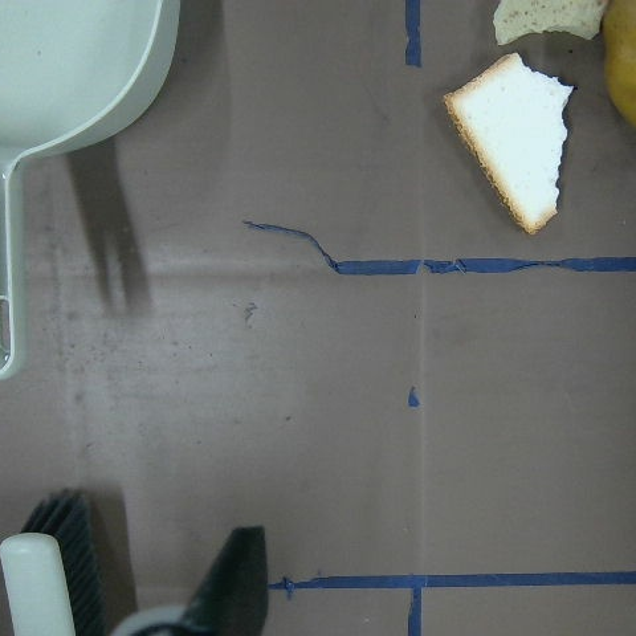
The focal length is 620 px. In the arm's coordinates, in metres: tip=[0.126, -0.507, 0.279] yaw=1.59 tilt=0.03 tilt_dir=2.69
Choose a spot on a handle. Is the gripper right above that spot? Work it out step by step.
Handle: at (0, 191)
Where the gripper would land: (417, 365)
Offset right in the image ≈ -0.244 m
Offset up in the image ≈ 0.121 m
Image right, in the arm's axes = (cos(yaw), sin(yaw)) = (cos(1.59), sin(1.59)) = (-0.019, 1.000)
Image up, in the arm's axes = (-sin(yaw), cos(yaw)) = (-1.000, -0.019)
Move = offset right · image right + offset up · image up = -0.244 · (-0.019, 1.000) + 0.121 · (-1.000, -0.019) = (-0.116, -0.246) m
Target = tip + move = (0.126, -0.507) + (-0.116, -0.246) = (0.010, -0.753) m
Distance to move = √((-0.116)² + (-0.246)²) = 0.272 m
Lined up (within 0.02 m)? 0.272 ≥ 0.02, so no
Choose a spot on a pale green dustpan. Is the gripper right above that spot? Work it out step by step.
Pale green dustpan: at (74, 69)
Where the gripper would land: (417, 365)
Offset right in the image ≈ -0.225 m
Offset up in the image ≈ 0.208 m
Image right, in the arm's axes = (cos(yaw), sin(yaw)) = (cos(1.59), sin(1.59)) = (-0.019, 1.000)
Image up, in the arm's axes = (-sin(yaw), cos(yaw)) = (-1.000, -0.019)
Move = offset right · image right + offset up · image up = -0.225 · (-0.019, 1.000) + 0.208 · (-1.000, -0.019) = (-0.204, -0.229) m
Target = tip + move = (0.126, -0.507) + (-0.204, -0.229) = (-0.078, -0.736) m
Distance to move = √((-0.204)² + (-0.229)²) = 0.307 m
Lined up (within 0.02 m)? 0.307 ≥ 0.02, so no
